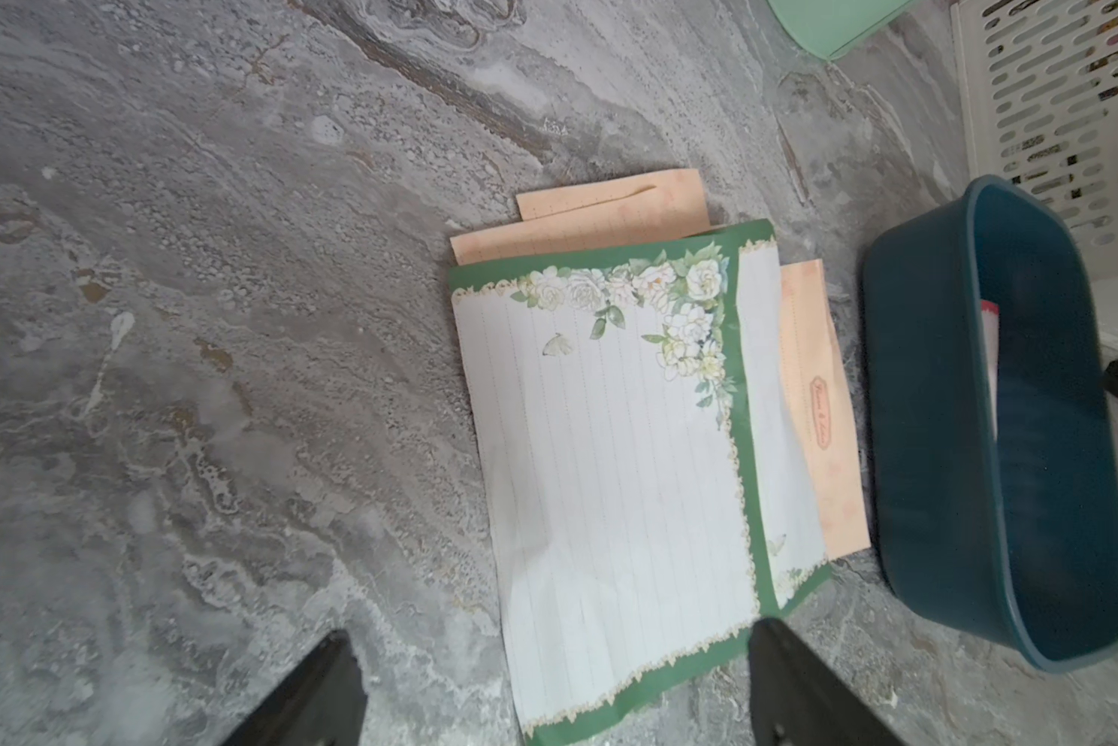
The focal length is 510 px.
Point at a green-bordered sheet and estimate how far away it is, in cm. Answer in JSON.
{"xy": [645, 472], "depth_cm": 20.3}
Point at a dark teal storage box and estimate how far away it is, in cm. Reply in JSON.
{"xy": [1031, 529], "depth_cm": 33.0}
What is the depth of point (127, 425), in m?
0.14
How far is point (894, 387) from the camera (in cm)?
28.4
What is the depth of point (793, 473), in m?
0.23
